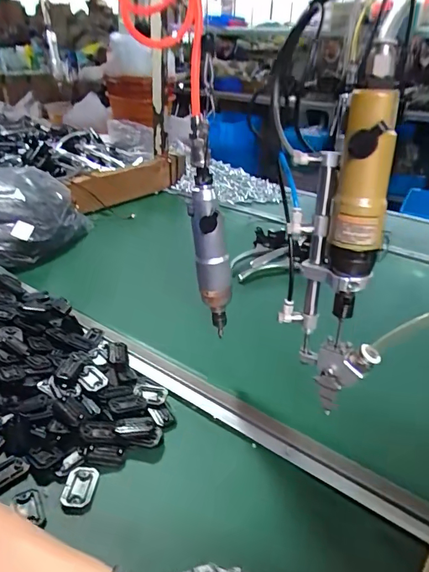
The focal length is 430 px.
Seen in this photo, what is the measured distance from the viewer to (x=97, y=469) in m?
0.44

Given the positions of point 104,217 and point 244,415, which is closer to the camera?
point 244,415

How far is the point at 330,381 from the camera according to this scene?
39.8 cm

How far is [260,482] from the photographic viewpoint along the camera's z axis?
1.463 feet

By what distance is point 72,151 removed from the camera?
125.1cm

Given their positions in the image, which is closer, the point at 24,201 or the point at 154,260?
the point at 24,201

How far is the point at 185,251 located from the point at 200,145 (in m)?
0.64

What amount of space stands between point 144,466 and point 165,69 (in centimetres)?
101.8

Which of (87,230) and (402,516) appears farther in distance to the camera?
(87,230)

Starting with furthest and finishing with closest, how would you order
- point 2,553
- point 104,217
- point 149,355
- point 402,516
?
point 104,217 → point 149,355 → point 402,516 → point 2,553

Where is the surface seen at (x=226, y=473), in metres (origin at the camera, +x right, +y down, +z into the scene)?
(0.013, 0.197, 0.453)

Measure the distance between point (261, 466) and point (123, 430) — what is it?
0.15 metres

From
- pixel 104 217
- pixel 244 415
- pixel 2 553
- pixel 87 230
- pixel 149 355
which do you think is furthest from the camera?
pixel 104 217

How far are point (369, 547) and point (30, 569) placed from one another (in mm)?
290

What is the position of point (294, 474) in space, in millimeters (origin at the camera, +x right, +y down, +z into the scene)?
(83, 196, 447)

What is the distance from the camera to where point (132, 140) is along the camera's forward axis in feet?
5.21

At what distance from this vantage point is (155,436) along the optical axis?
466 millimetres

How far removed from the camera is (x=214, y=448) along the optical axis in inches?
18.67

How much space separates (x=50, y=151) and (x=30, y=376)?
819 millimetres

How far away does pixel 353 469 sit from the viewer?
0.44 metres

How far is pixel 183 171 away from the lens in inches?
51.32

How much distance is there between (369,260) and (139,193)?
1.05m

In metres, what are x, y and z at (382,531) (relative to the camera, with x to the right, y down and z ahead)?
(0.156, 0.227, 0.399)
